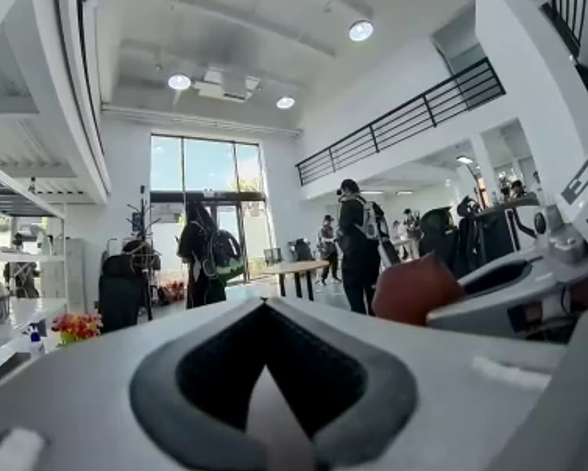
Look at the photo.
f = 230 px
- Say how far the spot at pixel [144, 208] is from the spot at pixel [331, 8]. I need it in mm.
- 6074 mm
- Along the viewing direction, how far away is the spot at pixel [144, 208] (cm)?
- 457 cm
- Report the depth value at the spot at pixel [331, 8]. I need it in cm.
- 348 cm
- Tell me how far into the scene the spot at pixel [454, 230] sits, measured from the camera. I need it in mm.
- 1501 mm
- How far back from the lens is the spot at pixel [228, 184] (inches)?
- 239 in
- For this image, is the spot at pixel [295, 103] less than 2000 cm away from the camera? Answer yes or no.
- yes
